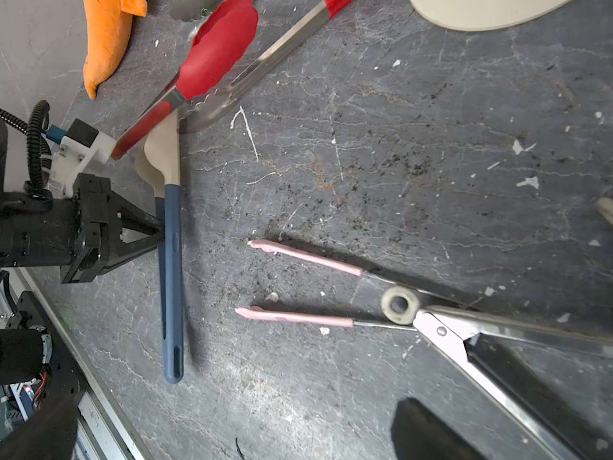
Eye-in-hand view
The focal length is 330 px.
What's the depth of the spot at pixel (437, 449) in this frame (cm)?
8.3cm

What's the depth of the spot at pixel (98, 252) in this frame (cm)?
25.1cm

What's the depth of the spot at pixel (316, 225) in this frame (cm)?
29.3cm

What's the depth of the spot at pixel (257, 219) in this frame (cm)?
31.4cm

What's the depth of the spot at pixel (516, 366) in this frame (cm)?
23.2cm

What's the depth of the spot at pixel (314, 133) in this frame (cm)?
31.1cm

